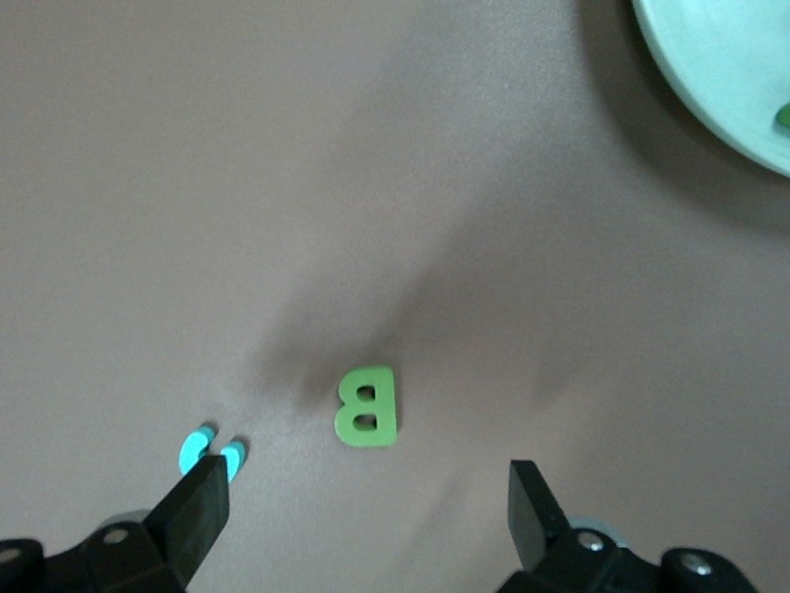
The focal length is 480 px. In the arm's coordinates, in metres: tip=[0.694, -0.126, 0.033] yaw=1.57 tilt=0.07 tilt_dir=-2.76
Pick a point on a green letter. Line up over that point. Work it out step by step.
Green letter: at (365, 423)
Spot straight below the gripper: (376, 448)
Error right in the image: about -0.004 m
Error up in the image: about 0.011 m
Image right, in the arm's axes = (cos(yaw), sin(yaw)) = (cos(1.57), sin(1.57)) = (0.001, 1.000)
Image up, in the arm's axes = (-sin(yaw), cos(yaw)) = (-1.000, 0.001)
Move = error right * image right + error up * image up = -0.004 * (0.001, 1.000) + 0.011 * (-1.000, 0.001) = (-0.011, -0.004) m
Target = tip + move = (0.694, -0.126) + (-0.011, -0.004) = (0.683, -0.130) m
Length of the move = sqrt((-0.011)^2 + (-0.004)^2) = 0.012 m
Lined up to begin with (within 0.02 m)? 0.012 < 0.02, so yes
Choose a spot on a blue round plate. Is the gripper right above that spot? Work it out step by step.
Blue round plate: at (720, 50)
Spot straight below the gripper: (376, 448)
Error right in the image: about 0.138 m
Error up in the image: about 0.157 m
Image right, in the arm's axes = (cos(yaw), sin(yaw)) = (cos(1.57), sin(1.57)) = (0.001, 1.000)
Image up, in the arm's axes = (-sin(yaw), cos(yaw)) = (-1.000, 0.001)
Move = error right * image right + error up * image up = 0.138 * (0.001, 1.000) + 0.157 * (-1.000, 0.001) = (-0.157, 0.138) m
Target = tip + move = (0.694, -0.126) + (-0.157, 0.138) = (0.537, 0.012) m
Length of the move = sqrt((-0.157)^2 + 0.138^2) = 0.209 m
Lined up (within 0.02 m)? 0.209 >= 0.02, so no
